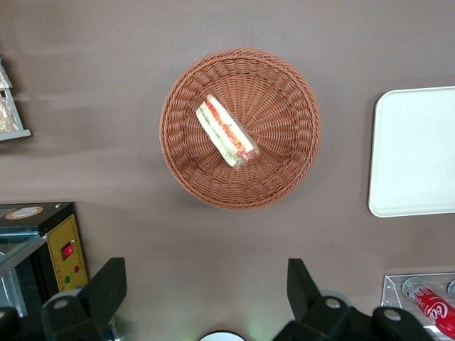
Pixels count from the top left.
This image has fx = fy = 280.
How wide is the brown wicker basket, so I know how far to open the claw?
11.3 inches.

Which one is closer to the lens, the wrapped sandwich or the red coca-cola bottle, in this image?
The wrapped sandwich.

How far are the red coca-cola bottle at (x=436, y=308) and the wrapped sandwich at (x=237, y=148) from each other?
21.1 inches.

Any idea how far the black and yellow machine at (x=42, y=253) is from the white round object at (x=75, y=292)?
5.6 inches.

